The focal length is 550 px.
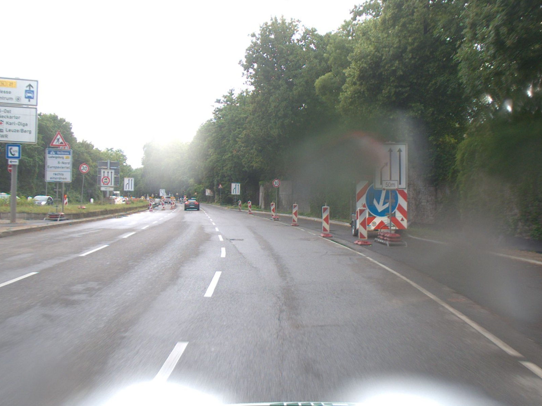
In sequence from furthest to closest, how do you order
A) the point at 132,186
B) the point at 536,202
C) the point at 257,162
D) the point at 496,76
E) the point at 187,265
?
the point at 132,186 > the point at 257,162 > the point at 536,202 > the point at 496,76 > the point at 187,265

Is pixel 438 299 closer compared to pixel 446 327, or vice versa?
pixel 446 327

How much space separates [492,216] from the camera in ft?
68.0

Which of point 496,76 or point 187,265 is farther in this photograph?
point 496,76

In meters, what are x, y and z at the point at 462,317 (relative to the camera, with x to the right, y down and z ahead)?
(2.48, 1.42, 7.05)

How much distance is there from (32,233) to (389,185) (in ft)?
42.2

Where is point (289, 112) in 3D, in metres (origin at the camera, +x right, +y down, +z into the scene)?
(1.89, -8.64, 54.79)

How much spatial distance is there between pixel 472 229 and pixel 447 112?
8415 mm

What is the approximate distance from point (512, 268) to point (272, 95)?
48.1m

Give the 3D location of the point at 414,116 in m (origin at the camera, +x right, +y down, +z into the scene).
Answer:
(7.29, -4.20, 27.54)

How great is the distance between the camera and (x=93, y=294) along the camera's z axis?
27.7 feet

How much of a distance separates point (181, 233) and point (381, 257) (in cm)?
1099

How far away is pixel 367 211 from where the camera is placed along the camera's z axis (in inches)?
765

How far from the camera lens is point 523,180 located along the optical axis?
2036cm

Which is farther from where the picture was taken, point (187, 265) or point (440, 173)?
point (440, 173)

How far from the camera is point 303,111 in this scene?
54.5 metres

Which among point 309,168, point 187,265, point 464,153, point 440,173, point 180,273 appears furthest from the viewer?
point 309,168

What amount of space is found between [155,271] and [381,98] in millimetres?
19752

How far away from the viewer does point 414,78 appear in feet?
93.3

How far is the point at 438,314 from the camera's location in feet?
23.8

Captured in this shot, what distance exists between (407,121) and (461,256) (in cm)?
1375

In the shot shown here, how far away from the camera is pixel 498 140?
2078 centimetres

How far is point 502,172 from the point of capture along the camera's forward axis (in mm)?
20842
